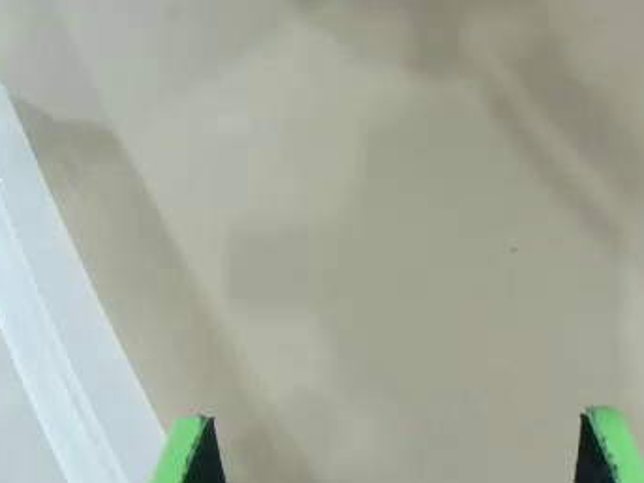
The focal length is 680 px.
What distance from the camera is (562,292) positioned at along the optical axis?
0.813 feet

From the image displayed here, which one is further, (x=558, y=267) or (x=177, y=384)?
(x=177, y=384)

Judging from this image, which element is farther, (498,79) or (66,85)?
(66,85)

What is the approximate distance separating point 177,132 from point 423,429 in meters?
0.164

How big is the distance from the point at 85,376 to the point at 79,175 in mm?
126

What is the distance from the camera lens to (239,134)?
0.287 m

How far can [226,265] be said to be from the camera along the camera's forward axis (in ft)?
0.918

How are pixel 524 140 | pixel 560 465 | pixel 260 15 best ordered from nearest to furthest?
pixel 560 465, pixel 524 140, pixel 260 15

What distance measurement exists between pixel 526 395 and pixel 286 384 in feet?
0.309

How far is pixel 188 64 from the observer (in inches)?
11.77

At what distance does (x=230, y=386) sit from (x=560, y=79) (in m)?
0.185

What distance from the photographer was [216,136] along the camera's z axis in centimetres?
29.0

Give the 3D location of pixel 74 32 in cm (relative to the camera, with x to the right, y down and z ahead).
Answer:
(-12.8, -10.4, 31.8)

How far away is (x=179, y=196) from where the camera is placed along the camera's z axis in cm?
29.0

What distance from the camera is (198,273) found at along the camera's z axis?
28.2cm

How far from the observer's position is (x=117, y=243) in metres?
0.292

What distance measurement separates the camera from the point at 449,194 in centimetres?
26.3

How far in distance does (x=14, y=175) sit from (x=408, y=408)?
180 millimetres

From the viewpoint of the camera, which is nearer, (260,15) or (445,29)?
(445,29)

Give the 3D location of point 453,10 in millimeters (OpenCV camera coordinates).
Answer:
(55, -99, 275)

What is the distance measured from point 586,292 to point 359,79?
127 millimetres

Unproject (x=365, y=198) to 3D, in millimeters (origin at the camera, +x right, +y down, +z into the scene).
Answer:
(17, -17, 271)

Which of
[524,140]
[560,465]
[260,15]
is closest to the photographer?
[560,465]
